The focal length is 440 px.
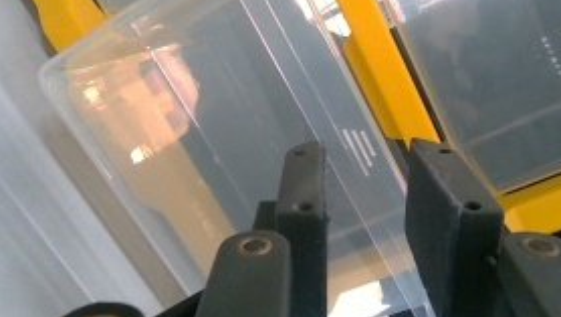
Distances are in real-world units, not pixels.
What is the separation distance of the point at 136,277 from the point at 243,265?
0.118 metres

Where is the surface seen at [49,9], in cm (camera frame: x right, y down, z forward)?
(-8.2, -5.4, 16.7)

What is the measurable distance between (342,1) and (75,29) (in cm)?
9.5

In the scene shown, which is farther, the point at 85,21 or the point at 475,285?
the point at 85,21

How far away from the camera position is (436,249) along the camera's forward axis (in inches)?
3.13

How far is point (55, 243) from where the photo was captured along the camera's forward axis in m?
0.149

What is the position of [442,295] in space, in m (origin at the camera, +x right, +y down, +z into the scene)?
(0.030, 0.025, 0.077)

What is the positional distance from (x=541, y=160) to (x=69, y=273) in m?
0.168

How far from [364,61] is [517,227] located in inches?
3.23

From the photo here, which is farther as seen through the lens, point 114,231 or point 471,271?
point 114,231

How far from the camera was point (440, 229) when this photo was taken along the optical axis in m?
0.078

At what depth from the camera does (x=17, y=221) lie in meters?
0.142

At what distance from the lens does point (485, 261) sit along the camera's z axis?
0.072 metres

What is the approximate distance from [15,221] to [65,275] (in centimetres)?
2.3

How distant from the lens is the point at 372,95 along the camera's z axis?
15.5 centimetres

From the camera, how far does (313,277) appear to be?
7.7 centimetres

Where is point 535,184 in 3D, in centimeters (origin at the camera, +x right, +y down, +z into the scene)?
(9.4, 1.0, 15.3)

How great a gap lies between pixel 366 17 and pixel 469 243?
9.4 cm

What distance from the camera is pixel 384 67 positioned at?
0.148m

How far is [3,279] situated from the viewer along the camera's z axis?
13.1cm
